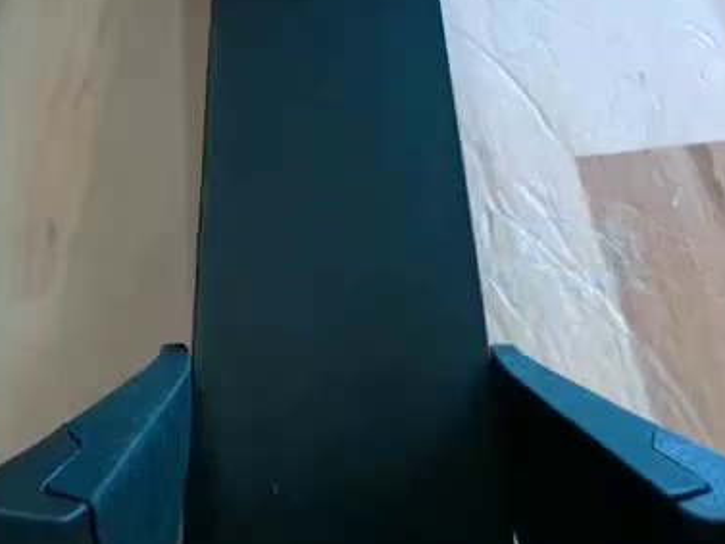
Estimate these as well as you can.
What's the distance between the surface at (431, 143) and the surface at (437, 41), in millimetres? 21 millimetres.
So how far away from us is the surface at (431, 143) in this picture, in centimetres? 10 centimetres.
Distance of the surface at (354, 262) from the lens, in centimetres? 10 centimetres.
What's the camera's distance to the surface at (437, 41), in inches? 4 inches.
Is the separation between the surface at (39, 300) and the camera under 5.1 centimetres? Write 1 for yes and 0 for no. 0
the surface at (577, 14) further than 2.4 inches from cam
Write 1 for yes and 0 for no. 1
